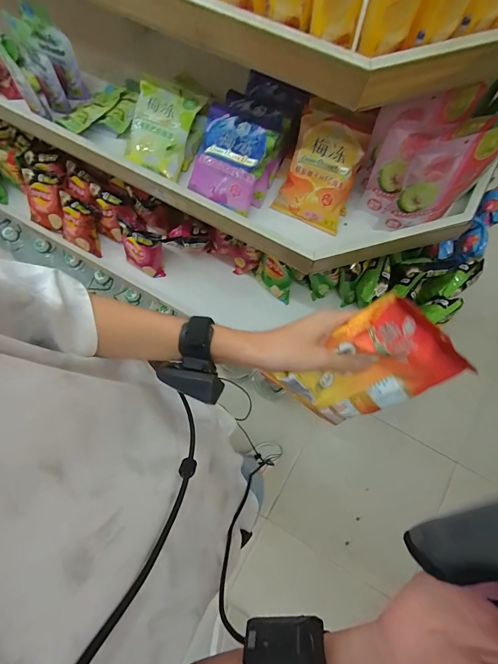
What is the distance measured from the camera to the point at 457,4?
1.419 feet

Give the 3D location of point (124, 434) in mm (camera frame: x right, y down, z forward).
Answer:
(-118, 97, 319)

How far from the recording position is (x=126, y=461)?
29.5cm

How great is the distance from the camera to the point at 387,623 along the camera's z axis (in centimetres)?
24.3

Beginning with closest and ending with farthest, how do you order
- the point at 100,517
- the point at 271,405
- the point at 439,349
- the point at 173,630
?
the point at 100,517 < the point at 173,630 < the point at 439,349 < the point at 271,405

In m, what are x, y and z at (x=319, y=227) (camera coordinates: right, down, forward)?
(0.160, -0.237, 0.762)

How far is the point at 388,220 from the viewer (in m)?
0.73

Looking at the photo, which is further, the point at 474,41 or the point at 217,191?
the point at 217,191

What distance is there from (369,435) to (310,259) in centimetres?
116.6

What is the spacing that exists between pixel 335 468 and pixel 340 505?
6.52 inches

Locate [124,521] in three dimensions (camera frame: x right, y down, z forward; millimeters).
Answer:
(-93, 141, 250)

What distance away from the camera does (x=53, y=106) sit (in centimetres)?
85.7

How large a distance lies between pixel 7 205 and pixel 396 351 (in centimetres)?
149.2

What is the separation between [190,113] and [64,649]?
86.6 cm

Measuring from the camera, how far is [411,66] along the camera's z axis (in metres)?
0.47

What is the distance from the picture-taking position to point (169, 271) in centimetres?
123.1

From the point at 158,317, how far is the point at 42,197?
1.05 metres

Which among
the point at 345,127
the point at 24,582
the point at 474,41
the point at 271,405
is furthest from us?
the point at 271,405

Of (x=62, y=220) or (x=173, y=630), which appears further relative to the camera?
(x=62, y=220)

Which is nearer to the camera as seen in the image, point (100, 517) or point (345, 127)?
point (100, 517)

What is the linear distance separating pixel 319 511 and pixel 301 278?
3.466 feet

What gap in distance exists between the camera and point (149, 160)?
78.2 centimetres

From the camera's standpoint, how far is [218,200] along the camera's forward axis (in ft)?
2.47
